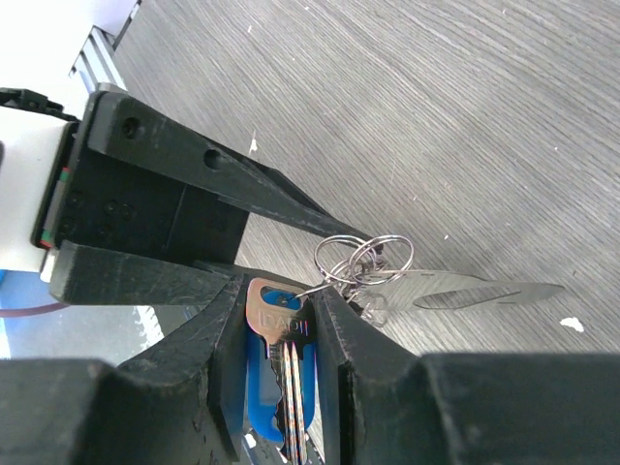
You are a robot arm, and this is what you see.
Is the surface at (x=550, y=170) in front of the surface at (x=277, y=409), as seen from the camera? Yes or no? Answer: no
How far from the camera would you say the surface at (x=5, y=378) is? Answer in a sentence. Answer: Measured from the camera, the surface at (x=5, y=378) is 3.3 centimetres away.
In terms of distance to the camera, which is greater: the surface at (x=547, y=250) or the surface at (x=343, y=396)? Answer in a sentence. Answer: Of the surface at (x=547, y=250) and the surface at (x=343, y=396), the more remote from the camera is the surface at (x=547, y=250).
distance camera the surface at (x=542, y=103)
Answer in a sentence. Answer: Measured from the camera, the surface at (x=542, y=103) is 24.8 centimetres away.
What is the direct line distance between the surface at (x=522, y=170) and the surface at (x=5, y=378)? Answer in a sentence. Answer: The real-world distance between the surface at (x=522, y=170) and the surface at (x=5, y=378) is approximately 26.7 centimetres.
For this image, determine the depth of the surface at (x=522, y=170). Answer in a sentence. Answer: From the lens, the surface at (x=522, y=170) is about 24.9 centimetres away.
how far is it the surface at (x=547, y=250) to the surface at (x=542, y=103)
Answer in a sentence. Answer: The actual distance between the surface at (x=547, y=250) and the surface at (x=542, y=103) is close to 8.6 centimetres.
